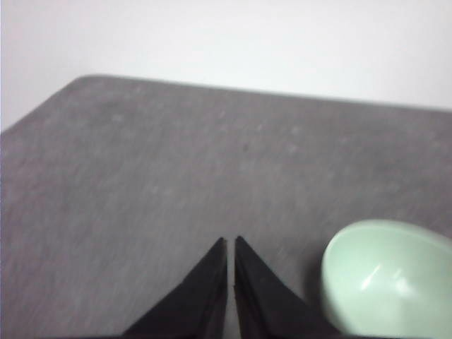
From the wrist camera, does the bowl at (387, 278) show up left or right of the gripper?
Right
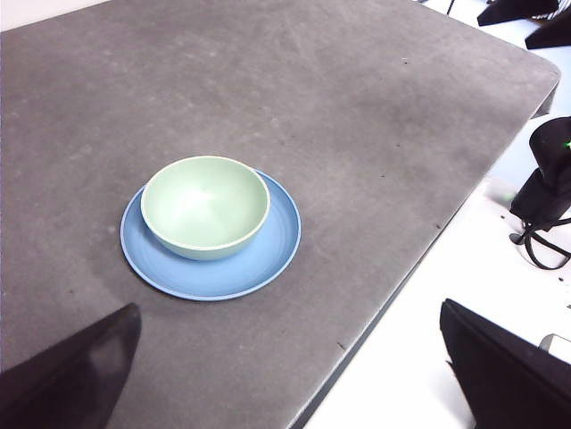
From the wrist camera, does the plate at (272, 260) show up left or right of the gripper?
Left
